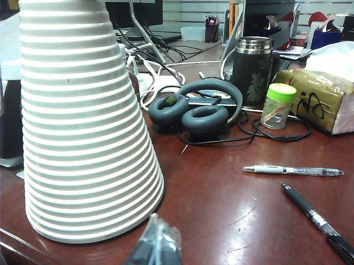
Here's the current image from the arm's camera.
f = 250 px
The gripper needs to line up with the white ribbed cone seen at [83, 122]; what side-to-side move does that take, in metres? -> Left 0.083m.
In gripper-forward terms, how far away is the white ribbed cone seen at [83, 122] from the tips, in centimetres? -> 14.5cm.
